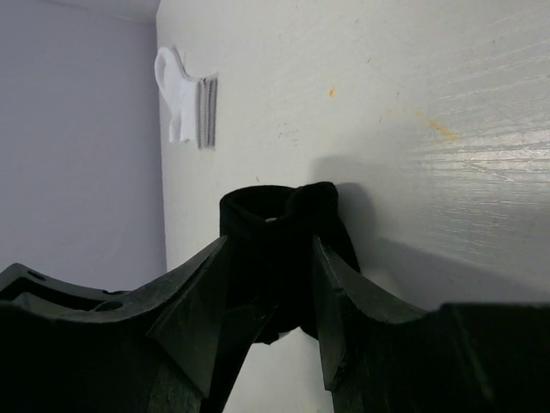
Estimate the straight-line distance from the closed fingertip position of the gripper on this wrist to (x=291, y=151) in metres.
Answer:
0.085

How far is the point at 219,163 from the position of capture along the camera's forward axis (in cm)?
35.1

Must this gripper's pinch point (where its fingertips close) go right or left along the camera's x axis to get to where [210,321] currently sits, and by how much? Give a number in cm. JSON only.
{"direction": "left", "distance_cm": 1.8}

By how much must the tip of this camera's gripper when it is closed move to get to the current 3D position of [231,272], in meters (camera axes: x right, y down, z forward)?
(-0.019, 0.014, 0.014)

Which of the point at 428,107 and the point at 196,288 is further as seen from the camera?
the point at 428,107

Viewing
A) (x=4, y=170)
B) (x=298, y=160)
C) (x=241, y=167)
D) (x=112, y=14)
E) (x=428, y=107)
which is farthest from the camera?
(x=112, y=14)

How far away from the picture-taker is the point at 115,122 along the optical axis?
697 mm

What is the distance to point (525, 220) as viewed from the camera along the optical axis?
0.096 m

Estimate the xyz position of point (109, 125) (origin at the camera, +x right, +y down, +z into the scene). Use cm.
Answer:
(-35.6, -16.4, 69.3)

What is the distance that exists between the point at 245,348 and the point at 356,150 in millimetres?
113

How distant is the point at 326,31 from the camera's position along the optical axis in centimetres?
17.6

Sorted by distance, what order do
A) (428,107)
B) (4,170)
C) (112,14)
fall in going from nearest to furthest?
(428,107) < (4,170) < (112,14)

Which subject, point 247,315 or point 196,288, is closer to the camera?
point 196,288

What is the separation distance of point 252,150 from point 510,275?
20.6 centimetres

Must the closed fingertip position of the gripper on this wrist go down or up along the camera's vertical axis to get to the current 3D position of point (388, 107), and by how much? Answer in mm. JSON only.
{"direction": "up", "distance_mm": 59}

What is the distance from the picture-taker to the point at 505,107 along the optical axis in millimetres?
99

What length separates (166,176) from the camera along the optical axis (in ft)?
2.149

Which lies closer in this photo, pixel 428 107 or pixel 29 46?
pixel 428 107

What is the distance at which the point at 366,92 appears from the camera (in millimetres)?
152

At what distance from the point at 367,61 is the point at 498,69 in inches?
2.40

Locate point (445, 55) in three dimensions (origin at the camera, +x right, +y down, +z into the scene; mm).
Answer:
(57, -52, 116)

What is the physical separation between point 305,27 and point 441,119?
11.2cm

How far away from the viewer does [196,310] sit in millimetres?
94

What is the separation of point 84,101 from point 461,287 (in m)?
0.757

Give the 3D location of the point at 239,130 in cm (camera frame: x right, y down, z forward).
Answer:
(-3.7, -6.5, 29.5)

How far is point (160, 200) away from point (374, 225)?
0.667 meters

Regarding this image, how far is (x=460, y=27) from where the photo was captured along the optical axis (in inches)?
4.35
